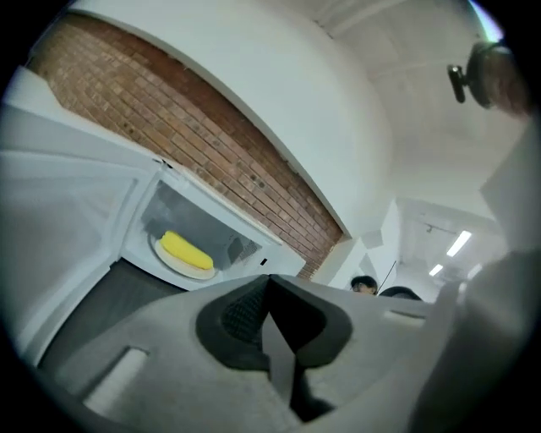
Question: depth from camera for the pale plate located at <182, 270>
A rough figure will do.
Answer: Maybe 258mm.

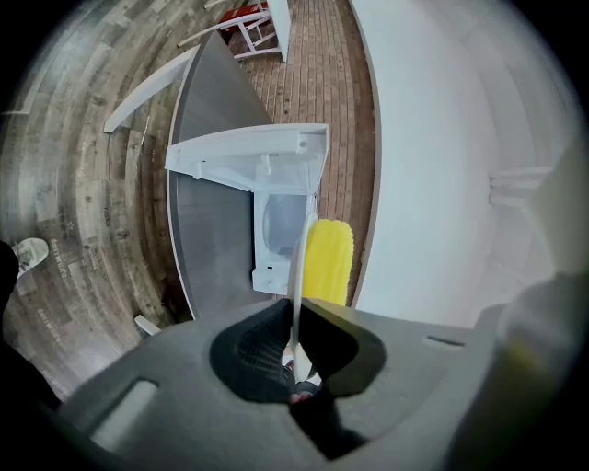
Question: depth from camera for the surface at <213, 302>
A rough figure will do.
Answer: Maybe 323mm.

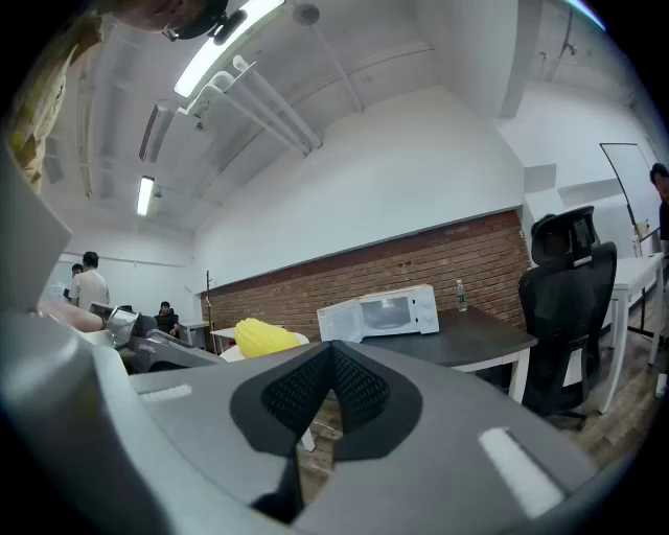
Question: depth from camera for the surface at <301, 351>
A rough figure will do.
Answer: Maybe 91mm.

